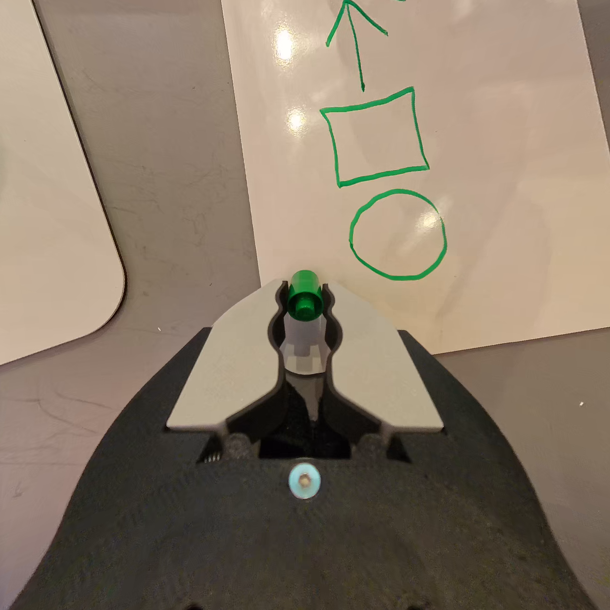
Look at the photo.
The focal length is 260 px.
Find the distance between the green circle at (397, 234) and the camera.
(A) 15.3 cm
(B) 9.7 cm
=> A
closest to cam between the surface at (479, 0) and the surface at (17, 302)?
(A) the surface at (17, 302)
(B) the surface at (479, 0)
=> A
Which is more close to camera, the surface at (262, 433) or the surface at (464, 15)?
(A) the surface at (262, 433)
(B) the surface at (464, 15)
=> A
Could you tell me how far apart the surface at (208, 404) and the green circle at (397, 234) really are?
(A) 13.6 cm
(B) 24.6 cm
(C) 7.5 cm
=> A
